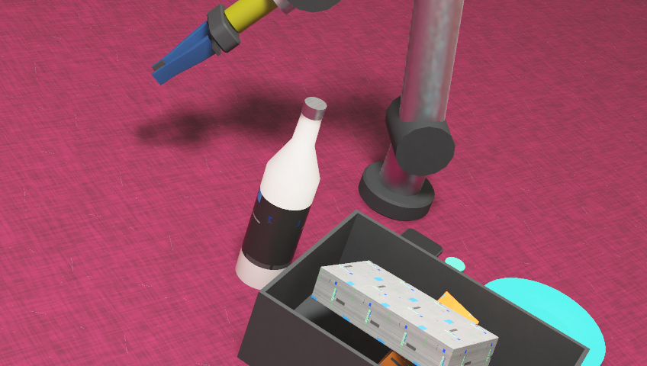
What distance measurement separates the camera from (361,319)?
1.405m

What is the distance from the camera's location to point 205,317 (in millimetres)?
1486

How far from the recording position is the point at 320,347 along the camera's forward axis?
4.455ft

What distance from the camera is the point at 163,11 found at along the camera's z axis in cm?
214.3

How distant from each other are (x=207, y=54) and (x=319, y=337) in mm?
485

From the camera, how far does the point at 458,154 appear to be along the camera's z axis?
2.018 m

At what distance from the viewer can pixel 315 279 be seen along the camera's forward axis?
155.8cm

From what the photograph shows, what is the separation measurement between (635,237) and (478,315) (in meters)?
0.554

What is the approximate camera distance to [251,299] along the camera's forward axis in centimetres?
154.1

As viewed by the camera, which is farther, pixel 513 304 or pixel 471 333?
pixel 513 304

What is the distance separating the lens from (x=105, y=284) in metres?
1.483

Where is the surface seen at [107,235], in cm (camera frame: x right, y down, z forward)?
(-31.0, 7.5, 156.5)

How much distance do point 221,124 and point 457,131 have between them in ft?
1.574

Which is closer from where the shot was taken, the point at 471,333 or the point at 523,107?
the point at 471,333

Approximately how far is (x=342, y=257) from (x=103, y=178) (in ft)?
1.274

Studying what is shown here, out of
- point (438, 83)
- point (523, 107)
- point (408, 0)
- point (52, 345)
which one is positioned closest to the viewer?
point (52, 345)

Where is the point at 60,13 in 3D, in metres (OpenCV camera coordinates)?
(-0.490, -0.316, 2.026)

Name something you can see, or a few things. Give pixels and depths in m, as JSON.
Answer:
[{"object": "box", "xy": [402, 316], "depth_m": 1.364}]
